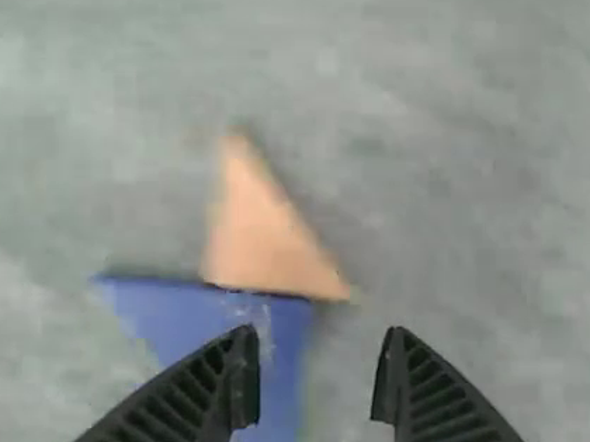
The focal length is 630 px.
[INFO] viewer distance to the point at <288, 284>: 156 millimetres
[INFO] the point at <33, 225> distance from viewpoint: 147 millimetres
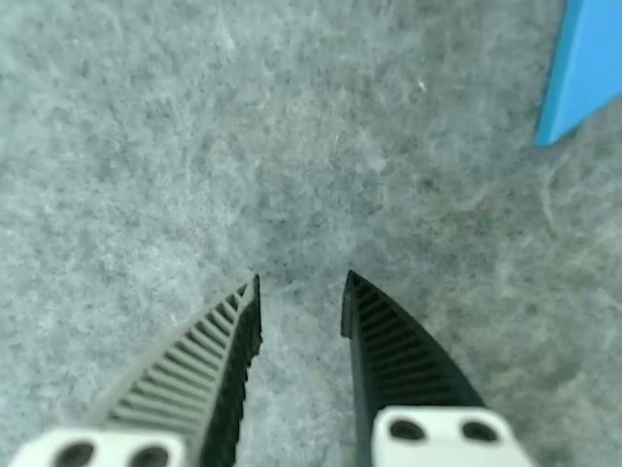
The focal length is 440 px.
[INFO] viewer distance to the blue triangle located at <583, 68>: 113 millimetres
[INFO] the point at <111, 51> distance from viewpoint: 117 millimetres
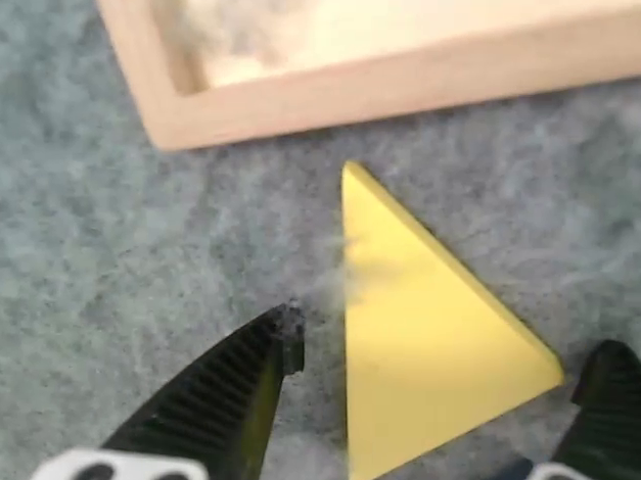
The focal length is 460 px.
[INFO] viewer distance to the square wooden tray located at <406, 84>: 84 millimetres
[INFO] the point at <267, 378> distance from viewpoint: 101 millimetres
